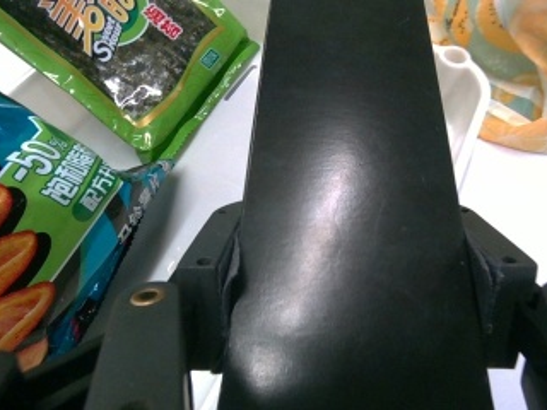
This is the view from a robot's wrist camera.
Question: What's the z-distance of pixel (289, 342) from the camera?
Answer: 3.0 inches

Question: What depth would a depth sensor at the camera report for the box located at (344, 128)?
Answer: 3.8 inches

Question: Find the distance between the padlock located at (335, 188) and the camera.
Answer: no padlock in view

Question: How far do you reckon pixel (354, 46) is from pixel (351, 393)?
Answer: 3.9 inches

